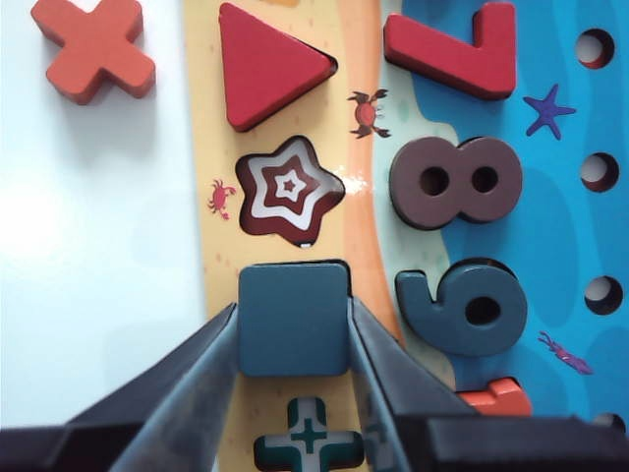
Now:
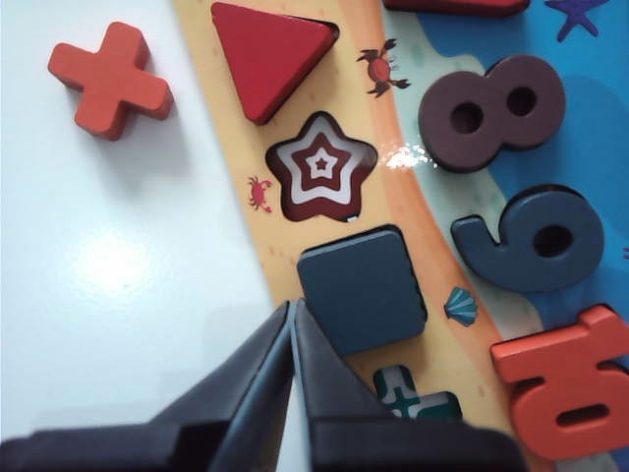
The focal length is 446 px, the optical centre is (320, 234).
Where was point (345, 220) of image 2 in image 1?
[298, 245]
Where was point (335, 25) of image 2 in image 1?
[335, 60]
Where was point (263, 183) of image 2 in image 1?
[227, 189]
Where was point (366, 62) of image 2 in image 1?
[355, 103]
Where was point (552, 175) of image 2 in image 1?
[495, 251]
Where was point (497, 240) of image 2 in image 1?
[434, 298]
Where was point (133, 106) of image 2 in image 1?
[112, 77]
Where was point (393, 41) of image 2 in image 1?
[385, 92]
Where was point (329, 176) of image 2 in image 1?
[294, 199]
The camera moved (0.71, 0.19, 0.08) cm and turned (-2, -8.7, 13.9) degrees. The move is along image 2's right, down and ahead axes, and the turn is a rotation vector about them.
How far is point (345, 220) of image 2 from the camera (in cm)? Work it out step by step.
Same point in image 1: (298, 245)
Lens distortion: small
With the camera's turn undone = (298, 245) rotated by (2, 8.7, -13.9) degrees = (367, 226)
Disparity in x = 367 - 345 = 22 px
Pixels from centre = 367 - 320 = 47 px
Depth = (focal length × move right - pixels from centre × move ahead) / disparity = (446 × 0.71 - 47 × 0.08) / 22 = (316.66 - 3.76) / 22 = 312.9 / 22 = 14.2 cm
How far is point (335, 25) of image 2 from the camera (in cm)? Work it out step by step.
Same point in image 1: (335, 60)
Lens distortion: small
With the camera's turn undone = (335, 60) rotated by (2, 8.7, -13.9) degrees = (358, 33)
Disparity in x = 358 - 335 = 23 px
Pixels from centre = 358 - 320 = 38 px
Depth = (focal length × move right - pixels from centre × move ahead) / disparity = (446 × 0.71 - 38 × 0.08) / 23 = (316.66 - 3.04) / 23 = 313.62 / 23 = 13.6 cm
